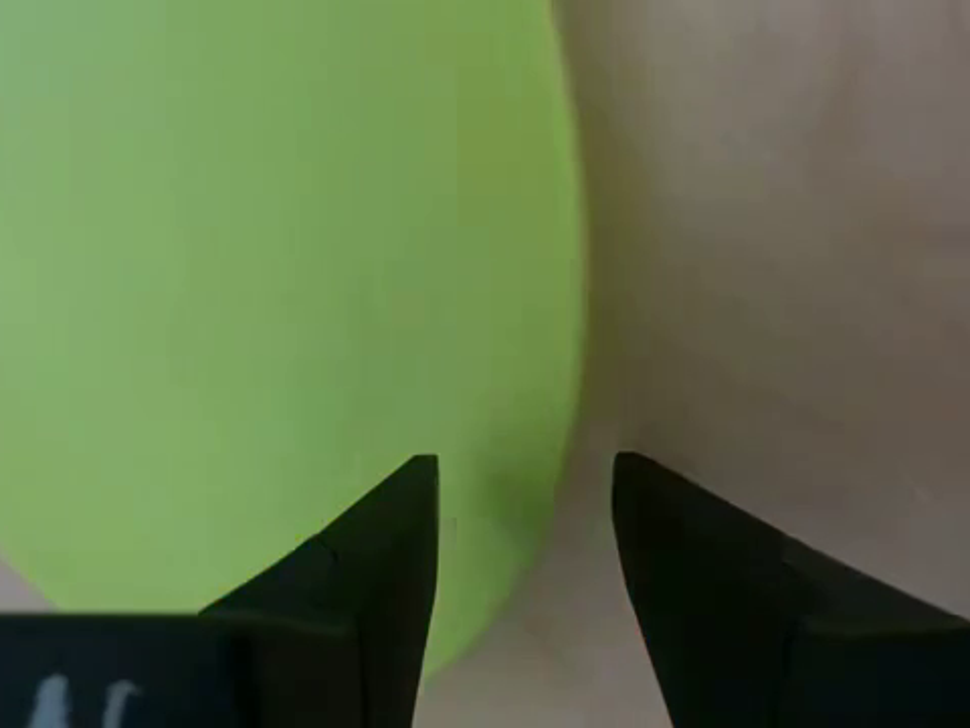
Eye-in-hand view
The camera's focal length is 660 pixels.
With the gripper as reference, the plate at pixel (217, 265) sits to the left.
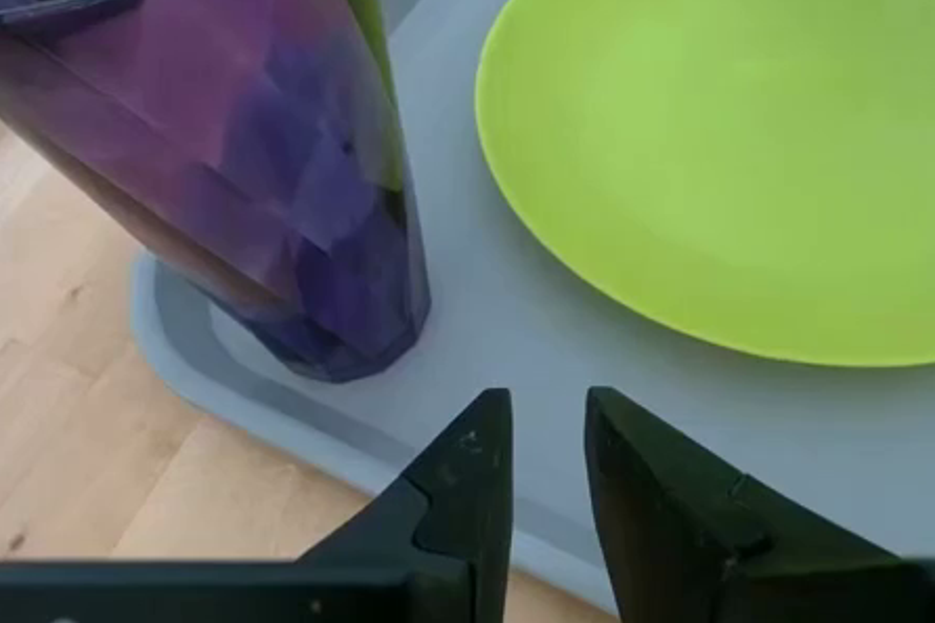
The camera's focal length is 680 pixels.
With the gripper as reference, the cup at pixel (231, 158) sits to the left.
